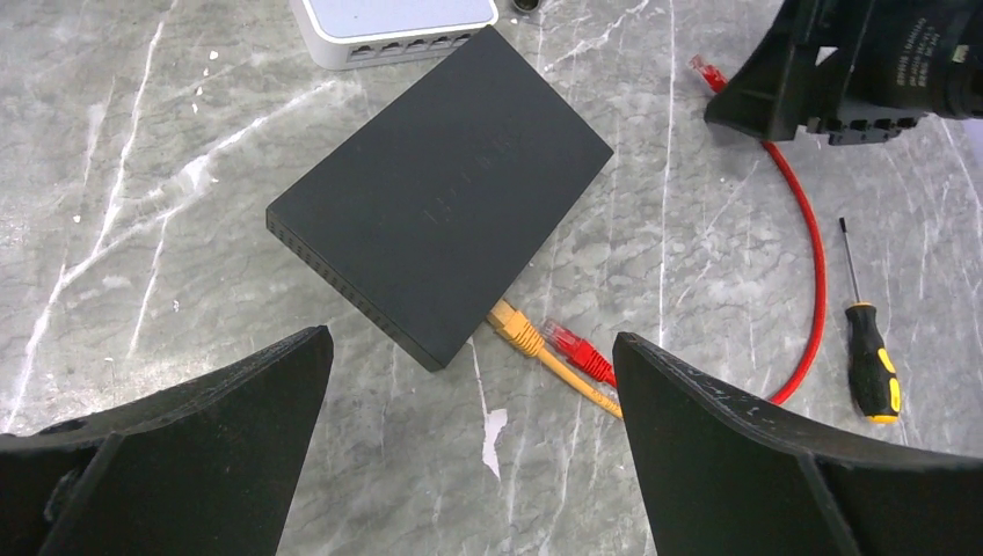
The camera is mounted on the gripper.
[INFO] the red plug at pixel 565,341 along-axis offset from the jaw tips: 2.5 in
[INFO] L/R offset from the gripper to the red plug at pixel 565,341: 1.8 in to the right
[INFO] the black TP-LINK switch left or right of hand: left
